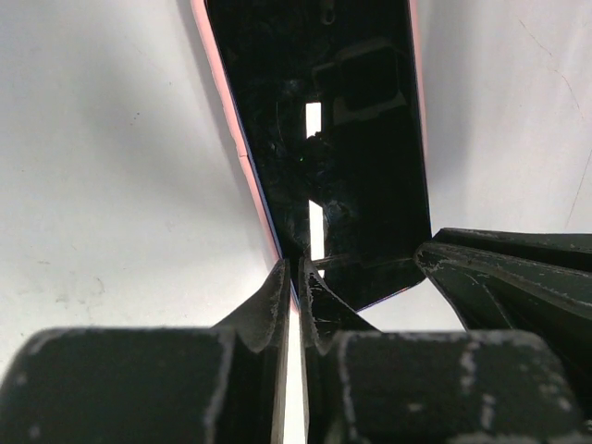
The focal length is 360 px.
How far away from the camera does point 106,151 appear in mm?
126

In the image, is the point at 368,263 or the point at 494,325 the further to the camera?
the point at 368,263

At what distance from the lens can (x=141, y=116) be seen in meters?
0.125

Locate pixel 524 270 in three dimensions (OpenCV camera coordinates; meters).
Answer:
(0.076, 0.016, 0.120)

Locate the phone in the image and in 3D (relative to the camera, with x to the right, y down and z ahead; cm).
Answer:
(356, 139), at (2.3, -3.2, 13.9)

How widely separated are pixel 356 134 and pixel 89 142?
0.095 meters

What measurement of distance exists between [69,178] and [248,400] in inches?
4.39

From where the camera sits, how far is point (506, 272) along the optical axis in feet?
0.401

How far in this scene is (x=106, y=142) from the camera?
12.5 centimetres

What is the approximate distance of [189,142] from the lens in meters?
0.133

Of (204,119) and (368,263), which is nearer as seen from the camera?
(204,119)

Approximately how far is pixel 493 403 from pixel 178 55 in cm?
12.8

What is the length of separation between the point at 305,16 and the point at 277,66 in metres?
0.018

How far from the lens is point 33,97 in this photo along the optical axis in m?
0.114

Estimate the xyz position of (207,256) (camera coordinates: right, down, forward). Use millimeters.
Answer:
(-38, 14, 153)

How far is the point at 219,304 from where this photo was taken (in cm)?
16.4

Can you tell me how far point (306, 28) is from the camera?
11.7cm

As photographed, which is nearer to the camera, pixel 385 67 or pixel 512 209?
pixel 385 67
